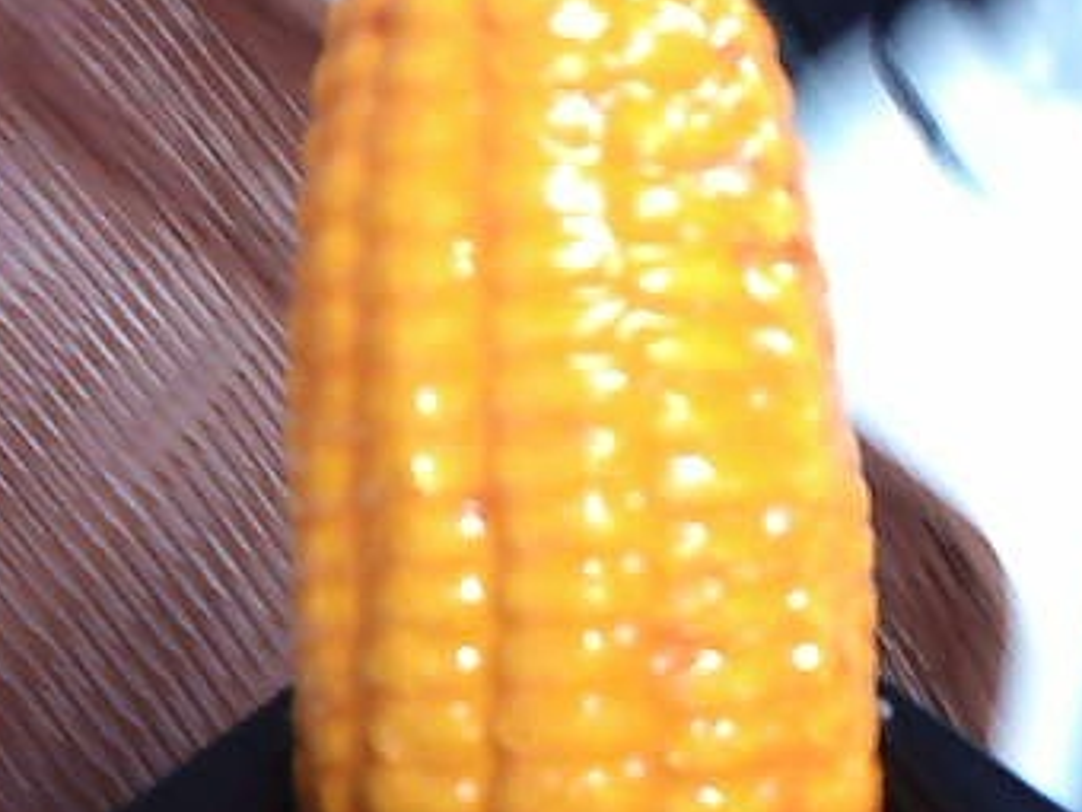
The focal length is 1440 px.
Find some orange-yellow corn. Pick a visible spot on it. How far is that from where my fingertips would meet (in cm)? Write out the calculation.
Where the fingertips would meet: pixel (586, 714), depth ~ 13.3 cm
Orange-yellow corn: pixel (580, 514), depth ~ 11.3 cm
Forward = object depth - fingertip depth = 11.3 - 13.3 = -2.0 cm
Right of the fingertips ~ 0.0 cm
Down from the fingertips ~ -2.0 cm
Distance = sqrt(forward**2 + right**2 + down**2) = sqrt((-2.0)**2 + 0.0**2 + (-2.0)**2) = 2.8 cm
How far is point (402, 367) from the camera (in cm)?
11.7
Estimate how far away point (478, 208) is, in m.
0.116
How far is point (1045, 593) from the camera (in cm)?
53.5
